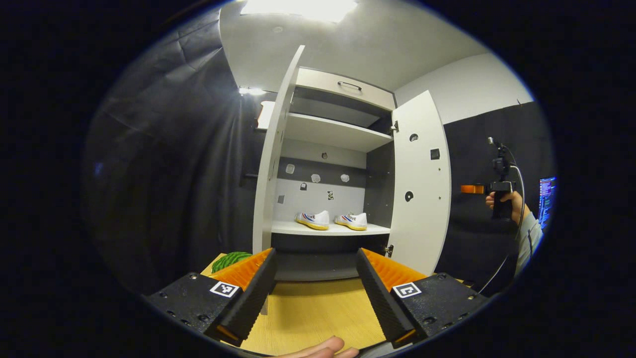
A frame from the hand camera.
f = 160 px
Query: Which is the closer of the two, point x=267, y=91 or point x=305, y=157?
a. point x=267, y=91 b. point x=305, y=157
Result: b.
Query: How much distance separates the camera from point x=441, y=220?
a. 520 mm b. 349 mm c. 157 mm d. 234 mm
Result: b.
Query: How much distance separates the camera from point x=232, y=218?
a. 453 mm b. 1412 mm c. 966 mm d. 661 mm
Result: c.
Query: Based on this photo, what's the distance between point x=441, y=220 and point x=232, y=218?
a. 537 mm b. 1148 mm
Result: b.
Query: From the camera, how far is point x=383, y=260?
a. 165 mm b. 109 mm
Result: b.
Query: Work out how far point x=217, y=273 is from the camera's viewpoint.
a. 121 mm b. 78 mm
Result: b.
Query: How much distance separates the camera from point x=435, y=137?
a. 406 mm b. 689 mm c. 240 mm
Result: a.
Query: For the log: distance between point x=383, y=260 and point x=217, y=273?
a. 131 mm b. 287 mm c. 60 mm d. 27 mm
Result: a.
